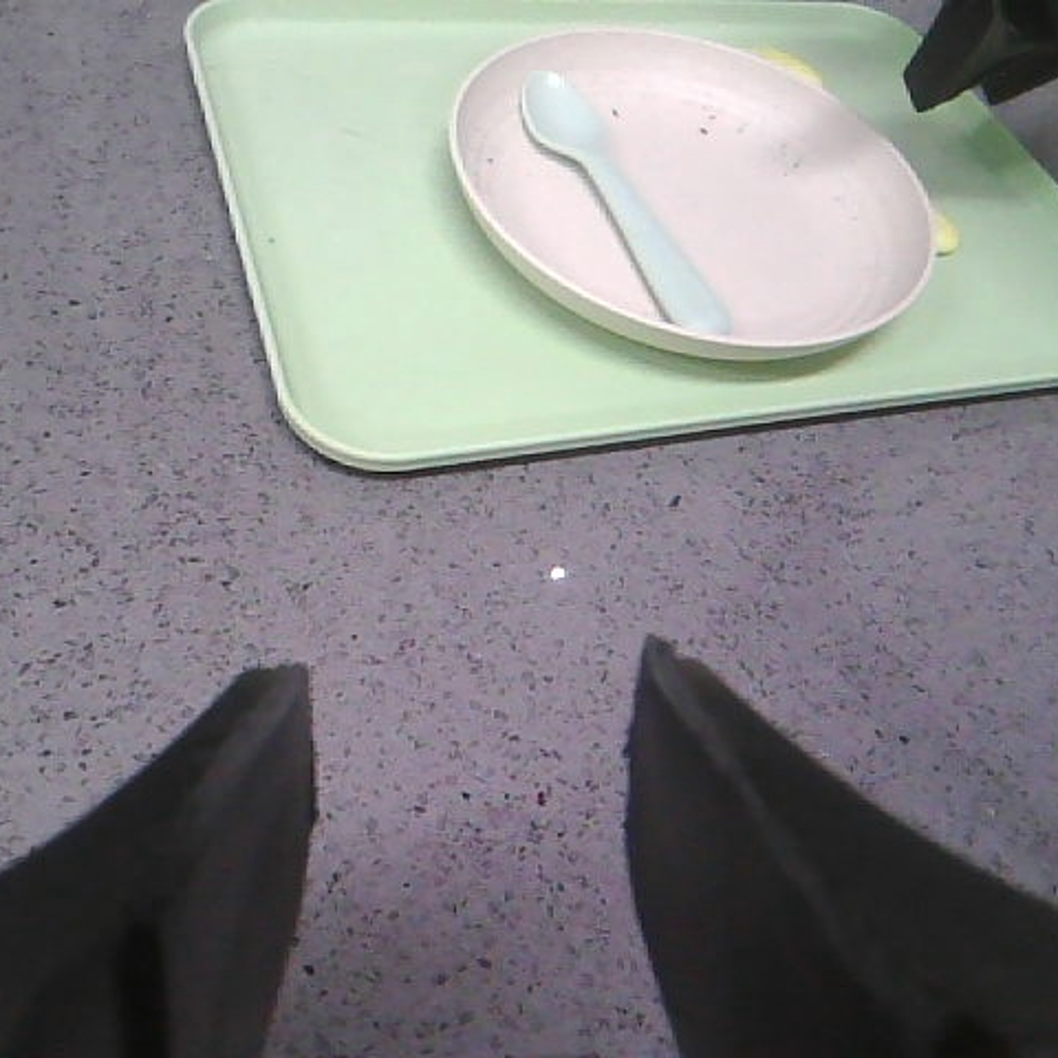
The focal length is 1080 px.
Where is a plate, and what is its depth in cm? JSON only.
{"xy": [794, 208], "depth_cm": 46.6}
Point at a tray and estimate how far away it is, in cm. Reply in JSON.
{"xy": [417, 353], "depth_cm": 37.9}
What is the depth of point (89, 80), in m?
0.444
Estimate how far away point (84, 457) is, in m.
0.331
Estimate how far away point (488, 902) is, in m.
0.271
